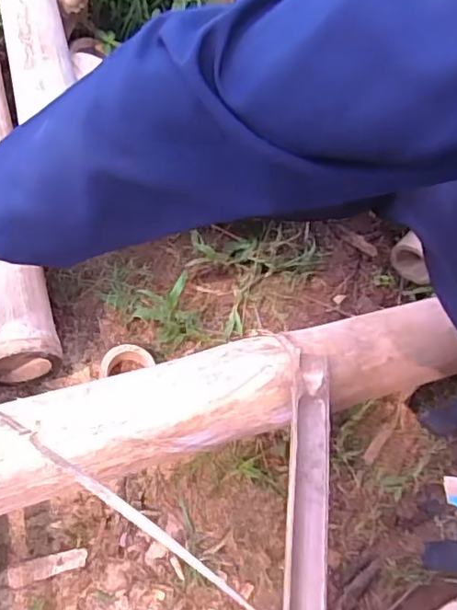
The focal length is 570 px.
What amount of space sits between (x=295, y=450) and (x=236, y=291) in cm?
23.9

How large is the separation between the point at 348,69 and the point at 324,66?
0.012 m

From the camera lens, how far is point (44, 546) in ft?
1.896

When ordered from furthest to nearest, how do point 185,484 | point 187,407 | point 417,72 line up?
1. point 185,484
2. point 187,407
3. point 417,72

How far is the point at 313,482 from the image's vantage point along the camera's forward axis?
55.1 centimetres

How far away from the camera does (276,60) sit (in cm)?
26.1

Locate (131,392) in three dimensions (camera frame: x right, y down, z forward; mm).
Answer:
(-92, 75, 520)

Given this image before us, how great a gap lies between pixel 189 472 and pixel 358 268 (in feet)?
1.138

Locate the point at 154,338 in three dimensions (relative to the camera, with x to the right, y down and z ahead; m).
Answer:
(-0.096, 0.035, 0.693)

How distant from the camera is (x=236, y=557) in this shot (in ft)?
2.032

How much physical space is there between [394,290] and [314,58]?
57.5cm

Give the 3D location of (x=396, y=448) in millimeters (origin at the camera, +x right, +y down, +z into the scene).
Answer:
(184, 157, 711)

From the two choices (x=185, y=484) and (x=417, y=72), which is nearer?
(x=417, y=72)

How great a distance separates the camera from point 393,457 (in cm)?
70.6

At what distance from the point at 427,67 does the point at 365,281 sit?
56.8cm

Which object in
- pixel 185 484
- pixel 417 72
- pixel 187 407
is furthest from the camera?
pixel 185 484

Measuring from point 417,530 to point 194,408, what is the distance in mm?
309

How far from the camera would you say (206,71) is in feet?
0.893

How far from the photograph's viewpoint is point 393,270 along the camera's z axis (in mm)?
795

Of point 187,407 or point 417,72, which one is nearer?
point 417,72

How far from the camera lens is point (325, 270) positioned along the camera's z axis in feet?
2.539

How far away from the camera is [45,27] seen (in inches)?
24.18
